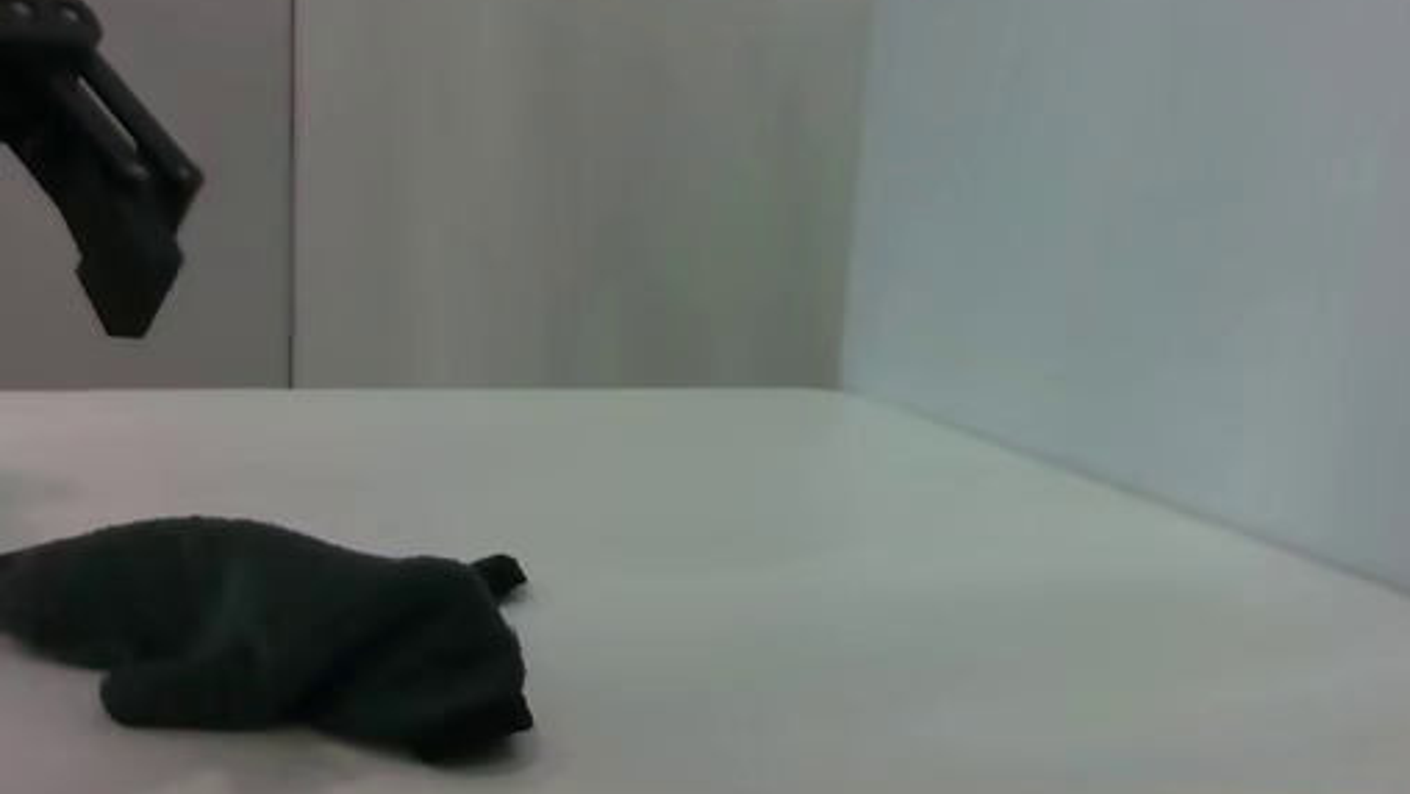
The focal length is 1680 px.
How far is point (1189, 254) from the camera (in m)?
0.67
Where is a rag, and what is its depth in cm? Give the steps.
Position in the image: (278, 626)
Edges: (255, 731), (280, 527)
Size in pixels = √((280 - 255)² + (731 - 527)²) = 206 px
True size ≈ 4.7 cm
Distance = focal length · true size / size in pixels = 1680 · 4.7 / 206 = 38.3 cm
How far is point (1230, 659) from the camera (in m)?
0.50
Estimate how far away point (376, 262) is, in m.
1.63
